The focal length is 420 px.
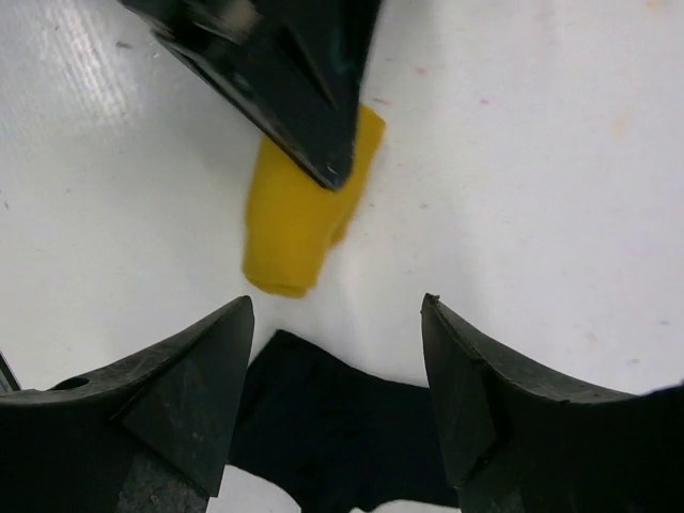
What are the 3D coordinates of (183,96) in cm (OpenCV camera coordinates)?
(-8.1, -7.6, 20.1)

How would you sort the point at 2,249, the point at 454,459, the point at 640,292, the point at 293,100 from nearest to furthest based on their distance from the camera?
the point at 454,459 → the point at 293,100 → the point at 2,249 → the point at 640,292

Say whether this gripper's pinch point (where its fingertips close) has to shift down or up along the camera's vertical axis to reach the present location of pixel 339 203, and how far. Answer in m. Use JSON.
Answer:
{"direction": "up", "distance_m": 0.041}

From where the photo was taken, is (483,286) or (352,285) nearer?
(352,285)

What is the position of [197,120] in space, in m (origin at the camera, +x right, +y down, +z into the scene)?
(-0.075, -0.066, 0.205)

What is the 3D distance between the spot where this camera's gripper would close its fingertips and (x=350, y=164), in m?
0.06

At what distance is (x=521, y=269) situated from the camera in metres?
0.27

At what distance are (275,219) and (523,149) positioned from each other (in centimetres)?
16.1

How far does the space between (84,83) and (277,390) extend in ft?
0.58

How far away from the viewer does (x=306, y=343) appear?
242 mm

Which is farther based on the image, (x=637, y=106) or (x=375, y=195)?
(x=637, y=106)

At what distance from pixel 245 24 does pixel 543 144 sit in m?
0.20

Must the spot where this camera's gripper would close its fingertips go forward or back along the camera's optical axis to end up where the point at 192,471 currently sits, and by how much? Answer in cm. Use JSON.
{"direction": "back", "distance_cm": 5.6}

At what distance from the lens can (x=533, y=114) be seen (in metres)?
0.24

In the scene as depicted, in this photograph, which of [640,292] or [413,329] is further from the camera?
[640,292]

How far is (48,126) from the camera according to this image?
191mm

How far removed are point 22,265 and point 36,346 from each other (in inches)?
1.70

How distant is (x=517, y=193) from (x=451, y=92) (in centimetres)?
7.4

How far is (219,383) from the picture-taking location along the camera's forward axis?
0.365ft

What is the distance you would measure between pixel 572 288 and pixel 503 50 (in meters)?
0.16

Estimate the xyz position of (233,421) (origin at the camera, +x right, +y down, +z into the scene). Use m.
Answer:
(-0.035, 0.050, 0.125)

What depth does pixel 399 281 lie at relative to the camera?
0.25 meters

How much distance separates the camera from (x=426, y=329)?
0.452ft

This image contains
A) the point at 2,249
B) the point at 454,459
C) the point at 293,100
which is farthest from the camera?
the point at 2,249

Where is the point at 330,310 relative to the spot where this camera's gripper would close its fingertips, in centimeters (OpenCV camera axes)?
(-0.6, 1.4, 9.6)

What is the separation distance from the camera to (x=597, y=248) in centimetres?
27.7

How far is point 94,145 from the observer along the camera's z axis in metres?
0.20
